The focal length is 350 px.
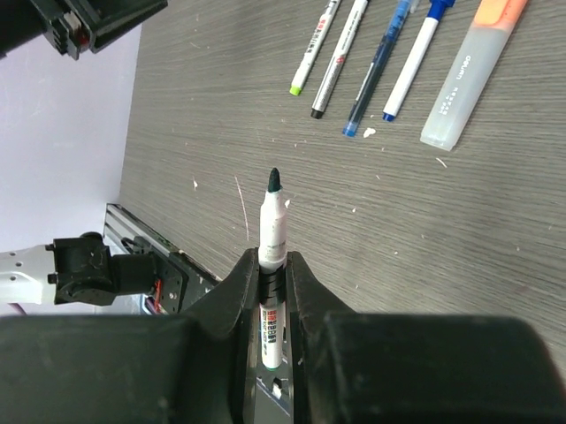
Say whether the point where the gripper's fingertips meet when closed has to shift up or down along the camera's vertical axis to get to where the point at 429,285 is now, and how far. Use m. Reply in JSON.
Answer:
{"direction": "down", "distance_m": 0.029}

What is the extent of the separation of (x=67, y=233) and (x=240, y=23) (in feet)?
1.929

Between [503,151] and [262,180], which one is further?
[262,180]

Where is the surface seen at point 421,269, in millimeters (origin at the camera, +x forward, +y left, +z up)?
(238, -99, -37)

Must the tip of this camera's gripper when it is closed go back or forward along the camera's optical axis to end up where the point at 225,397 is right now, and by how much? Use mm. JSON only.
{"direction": "back", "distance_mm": 89}

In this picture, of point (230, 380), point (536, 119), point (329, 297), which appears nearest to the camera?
point (230, 380)

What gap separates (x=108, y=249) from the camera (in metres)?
0.498

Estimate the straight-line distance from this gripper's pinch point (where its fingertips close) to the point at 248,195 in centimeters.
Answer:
24.6

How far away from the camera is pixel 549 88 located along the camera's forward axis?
0.189 m

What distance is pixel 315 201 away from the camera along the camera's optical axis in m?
0.315

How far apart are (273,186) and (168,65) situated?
559 mm

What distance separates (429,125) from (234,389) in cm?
21.5

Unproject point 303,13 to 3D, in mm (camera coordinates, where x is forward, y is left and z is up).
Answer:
(336, -25, 198)

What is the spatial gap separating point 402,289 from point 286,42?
0.868ft

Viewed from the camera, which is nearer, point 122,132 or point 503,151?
point 503,151

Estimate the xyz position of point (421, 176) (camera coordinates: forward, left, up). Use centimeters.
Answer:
(24.1, -10.0, 2.8)

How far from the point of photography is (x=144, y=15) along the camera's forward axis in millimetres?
288

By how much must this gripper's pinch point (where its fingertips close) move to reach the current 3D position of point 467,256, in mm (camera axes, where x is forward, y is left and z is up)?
(67, -121, -8)

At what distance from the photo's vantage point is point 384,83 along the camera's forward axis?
26.6cm

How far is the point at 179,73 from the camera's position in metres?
0.540

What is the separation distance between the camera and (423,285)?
237 millimetres

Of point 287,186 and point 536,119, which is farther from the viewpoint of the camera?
point 287,186

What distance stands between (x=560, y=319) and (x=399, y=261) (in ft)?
0.312

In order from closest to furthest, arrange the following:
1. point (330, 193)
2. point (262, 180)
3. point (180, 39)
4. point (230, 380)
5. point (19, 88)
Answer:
point (230, 380) → point (330, 193) → point (262, 180) → point (180, 39) → point (19, 88)

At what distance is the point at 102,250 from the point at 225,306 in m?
0.459

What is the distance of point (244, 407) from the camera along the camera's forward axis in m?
0.074

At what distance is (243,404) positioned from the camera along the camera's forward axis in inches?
2.80
